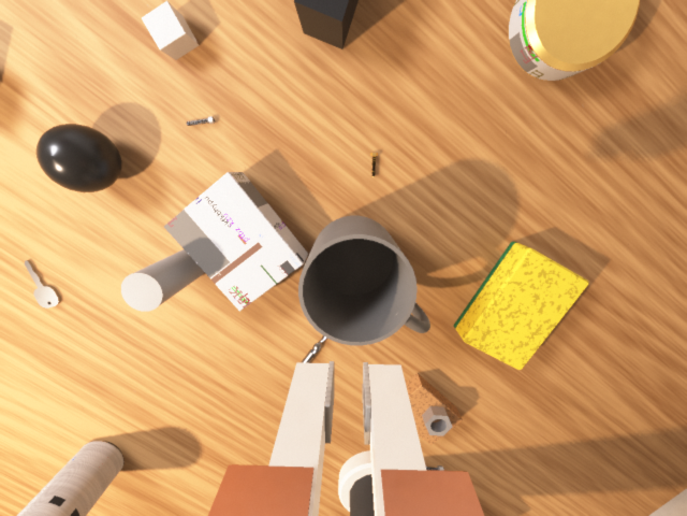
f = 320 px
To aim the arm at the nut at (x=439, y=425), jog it 9.8 cm right and 18.5 cm down.
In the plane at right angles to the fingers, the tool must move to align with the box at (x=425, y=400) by 8.3 cm right and 15.8 cm down.
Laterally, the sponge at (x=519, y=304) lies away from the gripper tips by 16.1 cm right.
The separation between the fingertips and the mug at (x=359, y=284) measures 19.3 cm.
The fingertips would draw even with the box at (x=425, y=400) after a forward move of 16.8 cm.
